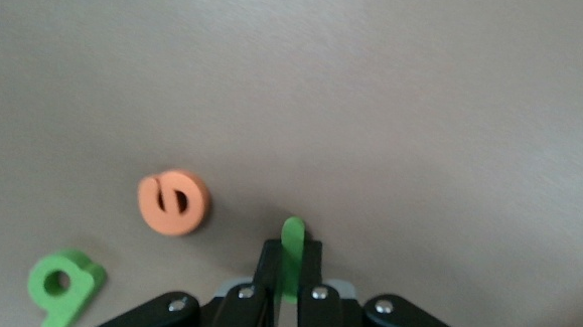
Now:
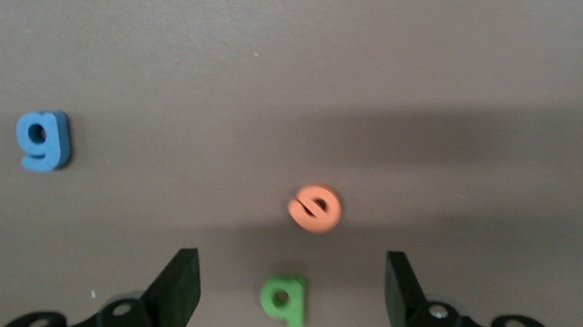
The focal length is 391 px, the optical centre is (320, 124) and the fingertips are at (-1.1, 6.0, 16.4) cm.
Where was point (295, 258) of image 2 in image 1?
[110, 242]
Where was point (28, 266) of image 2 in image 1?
out of view
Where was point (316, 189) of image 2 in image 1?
[185, 180]
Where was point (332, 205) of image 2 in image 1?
[194, 209]
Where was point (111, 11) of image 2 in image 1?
out of view
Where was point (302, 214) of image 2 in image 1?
[152, 200]
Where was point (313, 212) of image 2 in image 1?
[166, 206]
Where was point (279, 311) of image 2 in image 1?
[46, 297]
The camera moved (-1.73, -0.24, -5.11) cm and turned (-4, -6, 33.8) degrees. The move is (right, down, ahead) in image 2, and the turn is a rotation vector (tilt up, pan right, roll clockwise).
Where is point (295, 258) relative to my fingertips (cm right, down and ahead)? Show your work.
In image 1: (110, 242)
Lens distortion: small
Without the rotation = (110, 242) rotated by (4, 6, -33.8) degrees = (248, 289)
Parallax in x = 248 - 295 = -47 px
Pixels from centre = 248 - 320 = -72 px
Depth = (focal length * move right - pixels from centre * move ahead) / parallax = (391 * (-1.73) - (-72) * (-5.11)) / (-47) = (-676.43 - 367.92) / (-47) = -1044.35 / (-47) = 22.2 cm
Right of the camera = (x - centre x) * depth / focal length = (295 - 320) * 22.2 / 391 = -1.4 cm
Down from the camera = (y - centre y) * depth / focal length = (258 - 124) * 22.2 / 391 = 7.6 cm
From the fingertips = (right, down, depth) - fingertips = (-1.4, 7.6, 22.2) - (-1.1, 6.0, 16.4) = (-0.3, 1.6, 5.8) cm
Would the fingertips close on that exact spot? no
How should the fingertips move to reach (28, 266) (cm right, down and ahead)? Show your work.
In image 1: out of view, so can't triangulate
Depth: about 23.2 cm
Right of the camera: about -17.6 cm
Down from the camera: about 8.5 cm
From the fingertips = (right, down, depth) - fingertips = (-17.6, 8.5, 23.2) - (-1.1, 6.0, 16.4) = (-16.5, 2.5, 6.8) cm
Would the fingertips close on that exact spot? no
